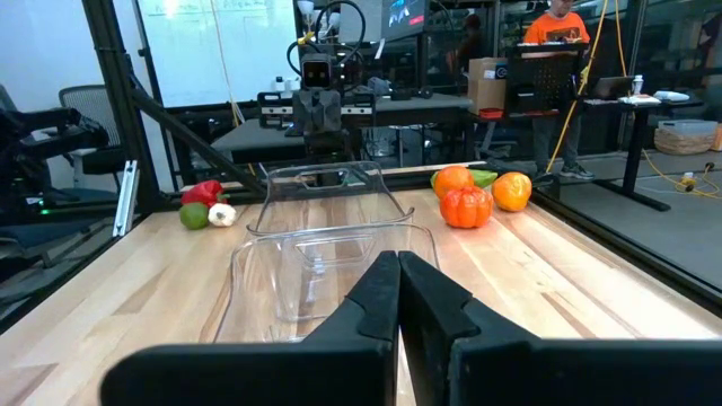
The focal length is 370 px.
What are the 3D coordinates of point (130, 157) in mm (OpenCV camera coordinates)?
(-446, -90, 681)

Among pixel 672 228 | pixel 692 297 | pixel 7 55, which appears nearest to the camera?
pixel 692 297

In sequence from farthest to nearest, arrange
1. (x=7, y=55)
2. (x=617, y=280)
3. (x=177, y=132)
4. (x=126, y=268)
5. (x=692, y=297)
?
(x=7, y=55)
(x=177, y=132)
(x=126, y=268)
(x=617, y=280)
(x=692, y=297)

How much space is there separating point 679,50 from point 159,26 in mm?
3971

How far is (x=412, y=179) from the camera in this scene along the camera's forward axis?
2.618 ft

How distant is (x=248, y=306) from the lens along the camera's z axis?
0.42 metres

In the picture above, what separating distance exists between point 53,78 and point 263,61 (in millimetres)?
1469

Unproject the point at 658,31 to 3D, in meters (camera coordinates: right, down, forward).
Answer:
(2.389, -1.433, 2.982)

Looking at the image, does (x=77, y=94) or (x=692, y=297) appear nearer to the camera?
(x=692, y=297)

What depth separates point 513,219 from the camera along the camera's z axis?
1.970 feet

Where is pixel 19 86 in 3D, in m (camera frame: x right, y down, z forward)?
(-2.341, -0.799, 2.440)

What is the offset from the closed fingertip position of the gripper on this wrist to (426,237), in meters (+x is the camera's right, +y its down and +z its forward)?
(0.075, 0.028, 0.421)

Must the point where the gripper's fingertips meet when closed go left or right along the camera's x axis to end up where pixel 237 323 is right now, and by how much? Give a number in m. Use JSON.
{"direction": "left", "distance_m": 0.149}

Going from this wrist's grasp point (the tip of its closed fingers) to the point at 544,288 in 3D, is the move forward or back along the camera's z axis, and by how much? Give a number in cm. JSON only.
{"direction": "forward", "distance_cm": 30.5}

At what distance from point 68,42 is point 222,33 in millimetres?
1120

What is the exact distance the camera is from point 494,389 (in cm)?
4.4

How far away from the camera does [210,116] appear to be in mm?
2407

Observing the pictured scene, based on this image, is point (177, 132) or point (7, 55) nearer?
point (177, 132)

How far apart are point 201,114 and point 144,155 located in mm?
1898

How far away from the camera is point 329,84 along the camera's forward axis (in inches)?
22.07

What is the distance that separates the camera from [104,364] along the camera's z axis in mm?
336

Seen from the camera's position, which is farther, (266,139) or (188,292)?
(266,139)

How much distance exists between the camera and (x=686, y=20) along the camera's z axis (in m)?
2.97

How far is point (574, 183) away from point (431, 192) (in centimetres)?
249.9

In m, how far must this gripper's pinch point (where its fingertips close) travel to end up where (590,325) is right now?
0.33

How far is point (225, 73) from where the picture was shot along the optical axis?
7.715 feet

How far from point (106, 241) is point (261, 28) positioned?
6.950 ft
